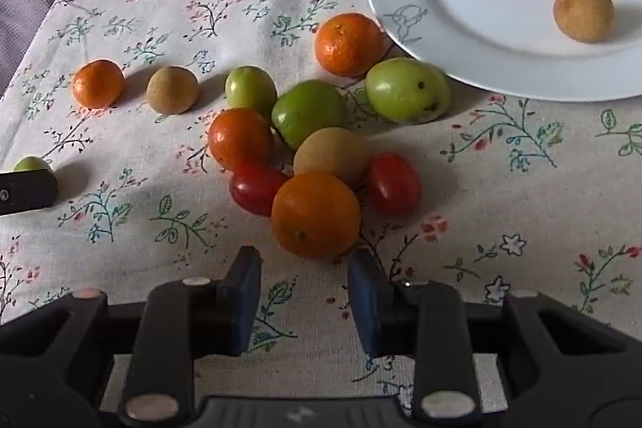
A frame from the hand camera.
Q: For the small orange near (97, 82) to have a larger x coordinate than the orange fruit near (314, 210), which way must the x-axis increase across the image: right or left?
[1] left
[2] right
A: [1]
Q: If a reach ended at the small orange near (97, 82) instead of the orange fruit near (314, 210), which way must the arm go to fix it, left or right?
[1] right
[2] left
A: [1]
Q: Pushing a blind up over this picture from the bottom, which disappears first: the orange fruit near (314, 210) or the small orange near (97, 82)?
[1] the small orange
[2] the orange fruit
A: [2]
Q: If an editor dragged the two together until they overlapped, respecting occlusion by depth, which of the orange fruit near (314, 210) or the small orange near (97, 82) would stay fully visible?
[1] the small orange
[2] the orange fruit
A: [2]
